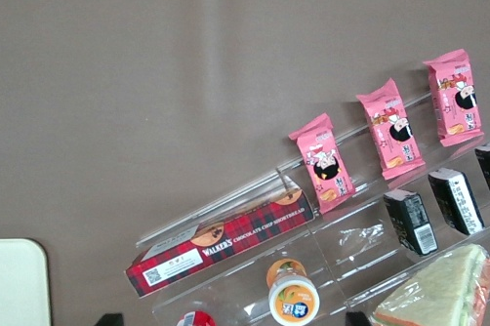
To get the black packets onto the sandwich, is the required image direction down or up? -> down
Is the width of one of the black packets small enough for fingers that open to 20 millimetres? Write 1 for yes and 0 for no. -> 0
Does the sandwich have to shift right or left so it's in the horizontal middle of the photo? -> left
